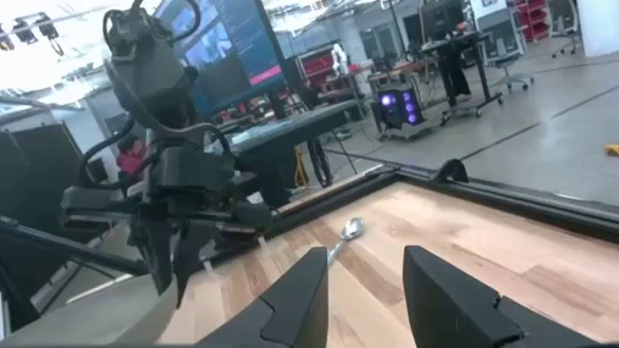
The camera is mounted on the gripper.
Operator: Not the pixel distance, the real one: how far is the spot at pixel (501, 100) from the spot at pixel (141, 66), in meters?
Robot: 5.37 meters
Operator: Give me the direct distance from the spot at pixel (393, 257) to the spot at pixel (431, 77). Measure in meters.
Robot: 4.94 meters
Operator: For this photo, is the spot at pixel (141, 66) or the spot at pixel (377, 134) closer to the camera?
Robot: The spot at pixel (141, 66)
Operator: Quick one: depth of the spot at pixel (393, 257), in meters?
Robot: 0.53 meters
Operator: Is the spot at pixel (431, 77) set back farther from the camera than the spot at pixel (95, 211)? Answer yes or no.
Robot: Yes
